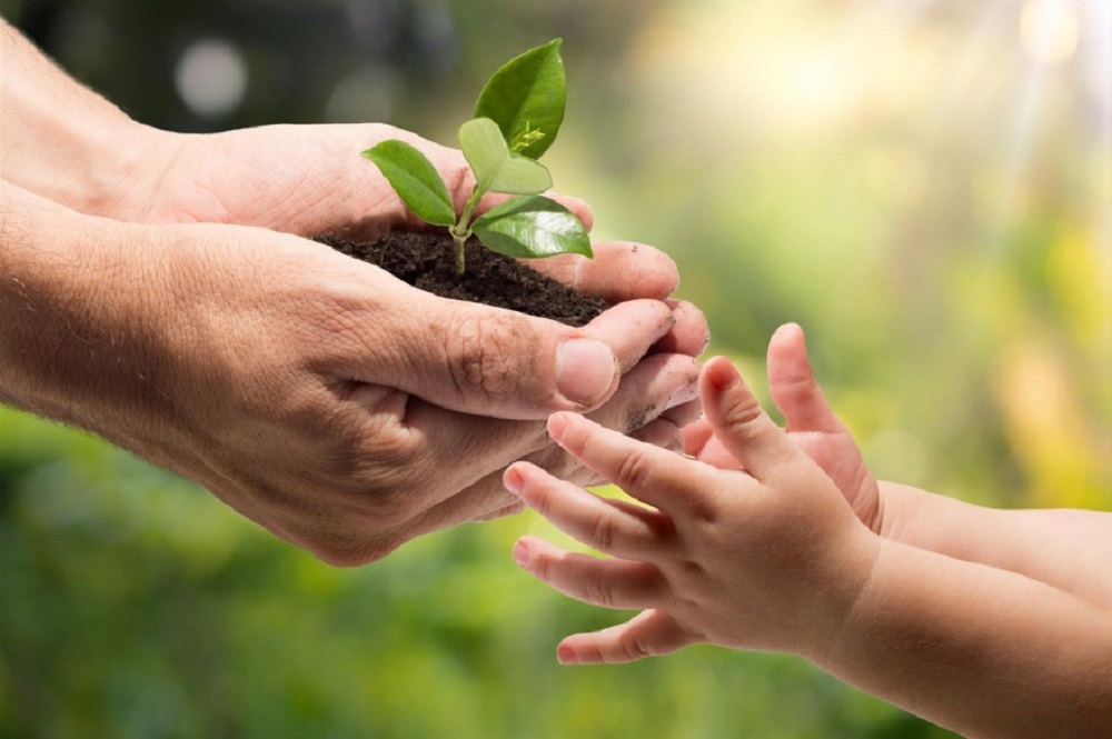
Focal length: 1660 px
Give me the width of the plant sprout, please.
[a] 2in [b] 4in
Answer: [a]
